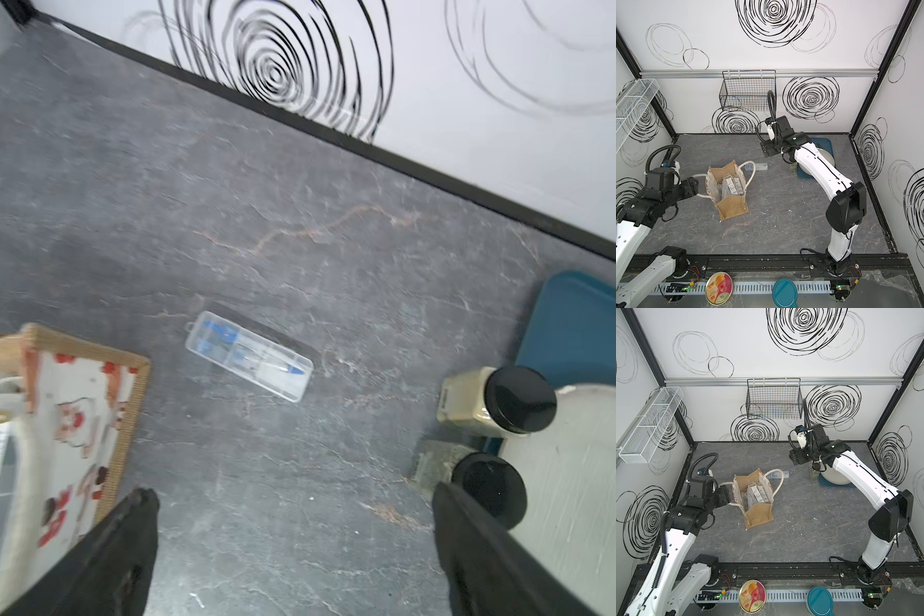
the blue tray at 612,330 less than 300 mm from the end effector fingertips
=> no
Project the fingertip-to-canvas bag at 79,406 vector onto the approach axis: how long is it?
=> I'd say 132 mm.
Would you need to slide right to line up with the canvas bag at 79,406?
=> no
